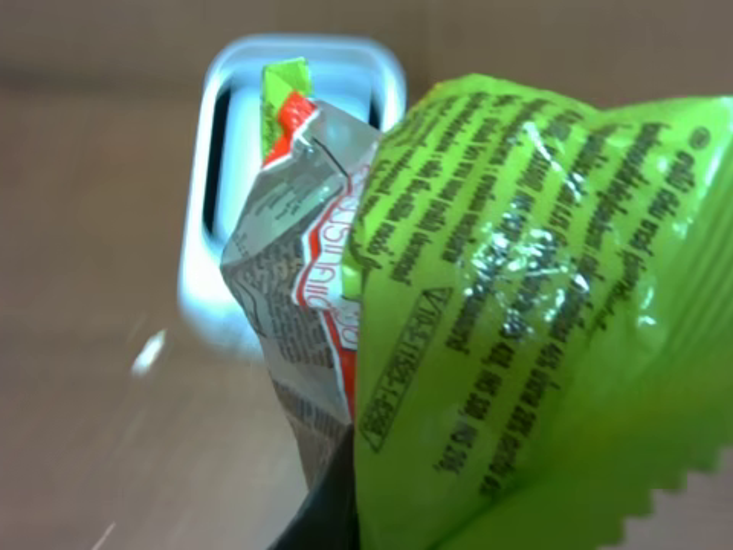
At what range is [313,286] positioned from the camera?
8.2 cm

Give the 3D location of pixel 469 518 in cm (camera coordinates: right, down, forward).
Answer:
(1.3, 3.0, 6.0)

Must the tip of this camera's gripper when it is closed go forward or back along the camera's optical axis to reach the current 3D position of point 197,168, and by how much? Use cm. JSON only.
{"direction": "forward", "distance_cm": 12.1}

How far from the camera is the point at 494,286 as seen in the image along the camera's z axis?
62 mm

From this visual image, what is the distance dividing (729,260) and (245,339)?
23.4cm

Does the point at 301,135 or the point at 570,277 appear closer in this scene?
the point at 570,277

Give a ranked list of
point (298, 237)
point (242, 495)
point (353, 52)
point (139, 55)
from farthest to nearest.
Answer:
point (139, 55)
point (242, 495)
point (353, 52)
point (298, 237)

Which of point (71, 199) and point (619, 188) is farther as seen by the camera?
point (71, 199)

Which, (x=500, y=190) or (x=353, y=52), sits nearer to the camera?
(x=500, y=190)

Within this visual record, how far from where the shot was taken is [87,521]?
24.3cm

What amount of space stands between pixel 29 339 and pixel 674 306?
1.040 feet

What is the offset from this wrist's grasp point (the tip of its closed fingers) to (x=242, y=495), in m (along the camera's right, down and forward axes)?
(-0.063, 0.070, 0.142)

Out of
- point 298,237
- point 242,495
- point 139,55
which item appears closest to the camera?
point 298,237

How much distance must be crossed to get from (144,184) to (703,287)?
310 millimetres

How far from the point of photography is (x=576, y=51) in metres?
0.26

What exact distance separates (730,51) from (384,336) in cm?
29.2

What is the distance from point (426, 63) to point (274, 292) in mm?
238

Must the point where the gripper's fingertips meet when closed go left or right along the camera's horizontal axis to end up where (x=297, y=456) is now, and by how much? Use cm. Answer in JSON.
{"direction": "left", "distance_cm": 3.7}

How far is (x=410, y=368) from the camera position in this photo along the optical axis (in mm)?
64

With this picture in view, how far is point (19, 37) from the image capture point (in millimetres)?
314

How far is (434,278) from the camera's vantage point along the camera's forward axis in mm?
64

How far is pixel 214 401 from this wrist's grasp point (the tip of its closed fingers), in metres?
0.18

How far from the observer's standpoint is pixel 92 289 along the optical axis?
28.7 cm

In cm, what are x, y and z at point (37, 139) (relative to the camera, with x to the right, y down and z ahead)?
(-21.5, -8.8, 33.1)

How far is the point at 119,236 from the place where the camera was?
0.973 ft

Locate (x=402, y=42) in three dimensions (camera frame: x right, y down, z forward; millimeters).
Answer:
(20, -130, 275)
